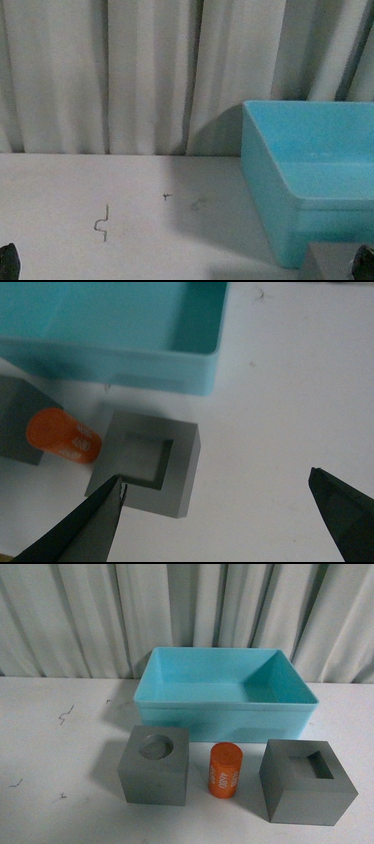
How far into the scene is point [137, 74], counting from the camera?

56.3 cm

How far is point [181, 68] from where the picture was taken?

57.0 cm

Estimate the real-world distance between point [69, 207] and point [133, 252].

11.7 cm

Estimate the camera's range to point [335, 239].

43.0 cm

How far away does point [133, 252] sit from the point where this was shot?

45.9 cm

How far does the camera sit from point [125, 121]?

60.6 cm

